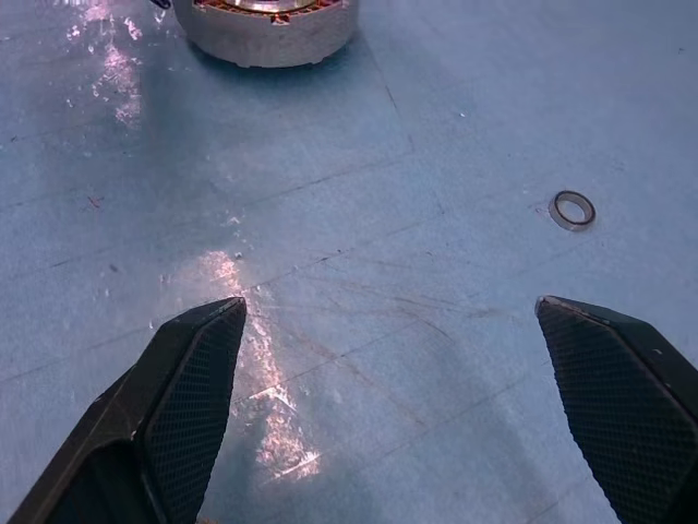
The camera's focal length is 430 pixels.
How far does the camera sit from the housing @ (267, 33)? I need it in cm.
20.0 centimetres
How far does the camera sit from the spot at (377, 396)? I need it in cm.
14.4 centimetres
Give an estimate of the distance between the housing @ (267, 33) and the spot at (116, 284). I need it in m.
0.132 metres
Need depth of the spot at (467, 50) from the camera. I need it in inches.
10.0 inches
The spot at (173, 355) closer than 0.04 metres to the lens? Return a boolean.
false
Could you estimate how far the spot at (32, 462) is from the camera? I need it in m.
0.123 metres
